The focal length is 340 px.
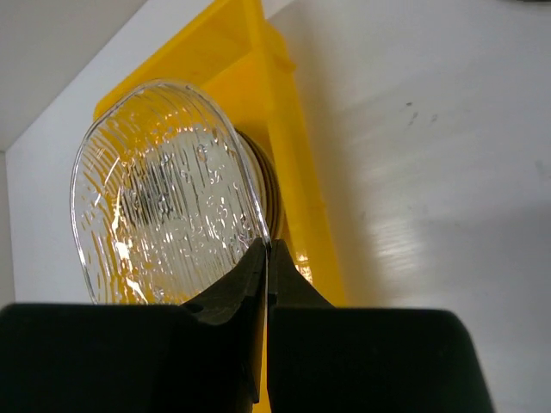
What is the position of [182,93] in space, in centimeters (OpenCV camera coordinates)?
(-5.2, -5.7, 17.2)

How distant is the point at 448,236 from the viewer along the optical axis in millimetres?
230

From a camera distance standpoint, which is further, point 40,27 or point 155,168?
point 40,27

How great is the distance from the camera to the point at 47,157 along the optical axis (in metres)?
0.61

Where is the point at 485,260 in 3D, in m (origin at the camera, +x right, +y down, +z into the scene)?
(0.131, 0.036, 0.217)

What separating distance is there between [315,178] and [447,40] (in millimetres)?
138

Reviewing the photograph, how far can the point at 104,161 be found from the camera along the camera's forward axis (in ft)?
0.66

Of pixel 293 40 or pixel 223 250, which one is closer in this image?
pixel 223 250

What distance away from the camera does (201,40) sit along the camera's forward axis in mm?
312

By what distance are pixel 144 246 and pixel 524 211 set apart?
228 millimetres

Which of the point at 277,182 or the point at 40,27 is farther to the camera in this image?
the point at 40,27

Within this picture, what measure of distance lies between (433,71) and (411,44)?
29mm

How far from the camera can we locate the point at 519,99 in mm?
209

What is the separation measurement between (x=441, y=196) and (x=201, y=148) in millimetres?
166

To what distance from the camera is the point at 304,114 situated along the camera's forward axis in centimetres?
29.9

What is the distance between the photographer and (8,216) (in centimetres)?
70.7

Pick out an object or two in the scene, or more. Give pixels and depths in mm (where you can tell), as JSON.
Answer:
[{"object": "ribbed clear plate", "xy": [164, 197]}, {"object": "bin", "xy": [298, 202], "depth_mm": 231}]

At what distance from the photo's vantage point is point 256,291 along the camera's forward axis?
0.09m
